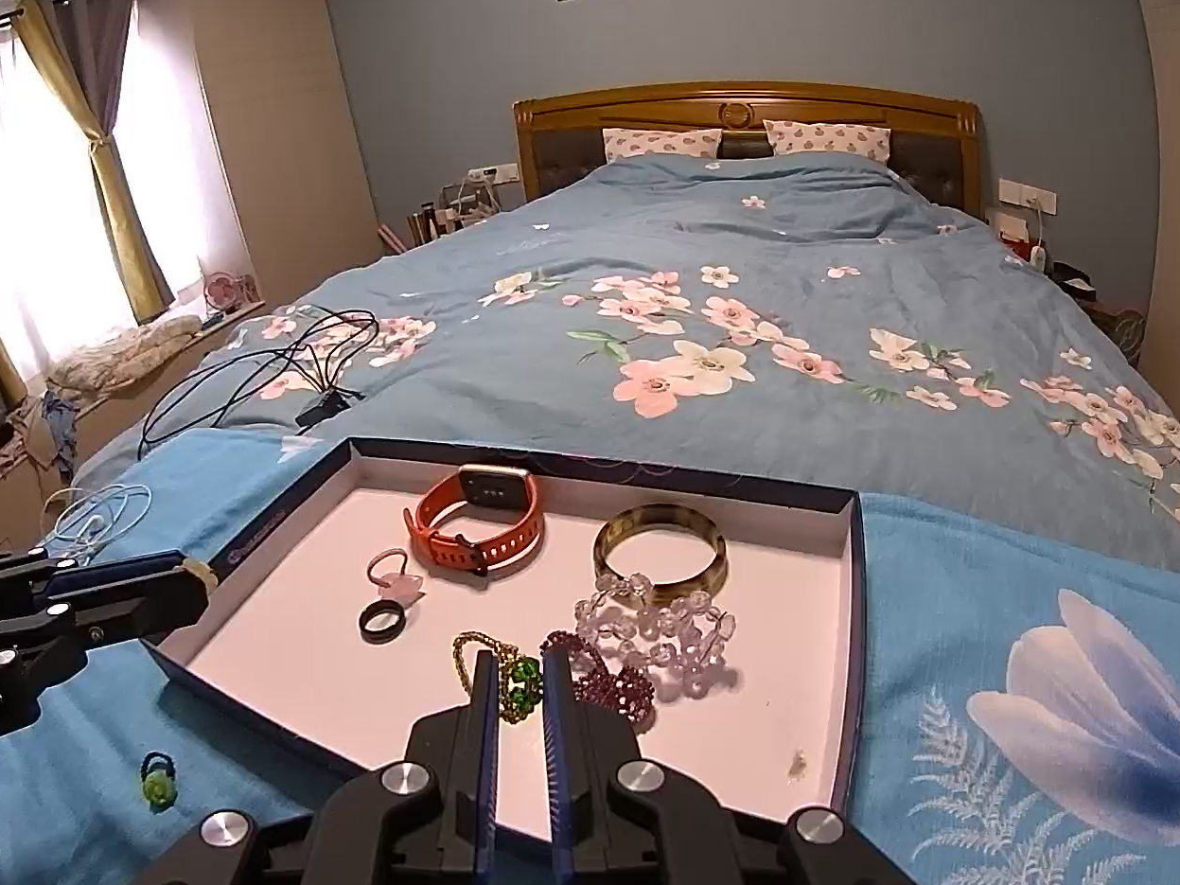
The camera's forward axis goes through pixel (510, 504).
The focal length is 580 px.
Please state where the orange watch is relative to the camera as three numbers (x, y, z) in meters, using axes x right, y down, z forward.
(-0.020, -0.021, 0.314)
